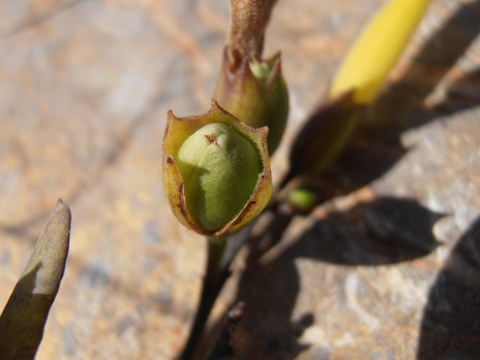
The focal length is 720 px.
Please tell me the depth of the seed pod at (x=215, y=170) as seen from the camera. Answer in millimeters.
59 mm

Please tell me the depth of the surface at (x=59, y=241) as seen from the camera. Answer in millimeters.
59 mm

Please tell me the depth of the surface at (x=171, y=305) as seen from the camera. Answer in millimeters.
77 mm

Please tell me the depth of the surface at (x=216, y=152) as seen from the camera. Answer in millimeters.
59 mm

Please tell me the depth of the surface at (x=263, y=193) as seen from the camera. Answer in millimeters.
59 mm

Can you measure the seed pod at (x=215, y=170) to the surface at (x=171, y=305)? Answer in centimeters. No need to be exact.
2 cm

